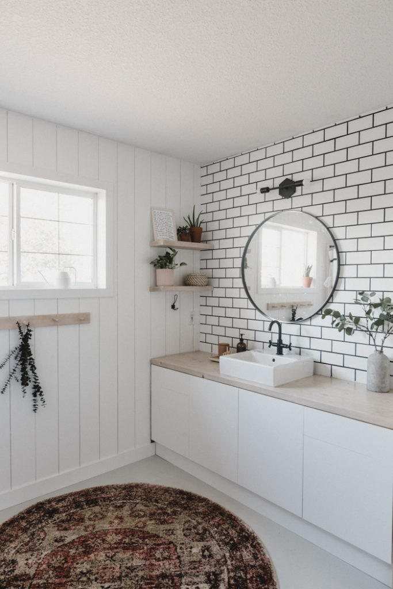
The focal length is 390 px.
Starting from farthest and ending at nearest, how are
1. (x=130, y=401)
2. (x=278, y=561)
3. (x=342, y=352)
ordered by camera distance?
(x=130, y=401) > (x=342, y=352) > (x=278, y=561)

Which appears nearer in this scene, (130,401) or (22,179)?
(22,179)

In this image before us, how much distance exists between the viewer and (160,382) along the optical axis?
331cm

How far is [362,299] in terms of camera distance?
2.45 m

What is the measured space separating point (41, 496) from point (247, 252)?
242 cm

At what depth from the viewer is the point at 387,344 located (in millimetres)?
2477

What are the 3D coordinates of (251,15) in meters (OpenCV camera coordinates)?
(0.23, -1.18, 1.66)

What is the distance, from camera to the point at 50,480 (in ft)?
9.30

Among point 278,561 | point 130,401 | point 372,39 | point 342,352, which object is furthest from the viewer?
point 130,401

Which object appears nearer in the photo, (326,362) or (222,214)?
(326,362)

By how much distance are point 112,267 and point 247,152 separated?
4.94 feet

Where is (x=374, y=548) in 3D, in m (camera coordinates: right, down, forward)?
(0.89, 1.27, 1.96)

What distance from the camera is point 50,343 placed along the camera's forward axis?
9.32 ft

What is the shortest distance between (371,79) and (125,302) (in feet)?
7.44

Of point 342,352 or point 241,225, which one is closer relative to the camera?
point 342,352

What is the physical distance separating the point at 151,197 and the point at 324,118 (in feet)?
4.91

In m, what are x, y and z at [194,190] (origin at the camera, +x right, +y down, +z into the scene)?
(-0.02, -0.99, 3.74)

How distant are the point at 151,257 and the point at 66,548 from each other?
2.15m

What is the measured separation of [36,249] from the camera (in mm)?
2893

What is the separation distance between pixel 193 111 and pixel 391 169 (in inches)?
52.0

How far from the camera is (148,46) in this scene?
1.87 metres

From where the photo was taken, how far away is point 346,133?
266 cm

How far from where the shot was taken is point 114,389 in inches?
126
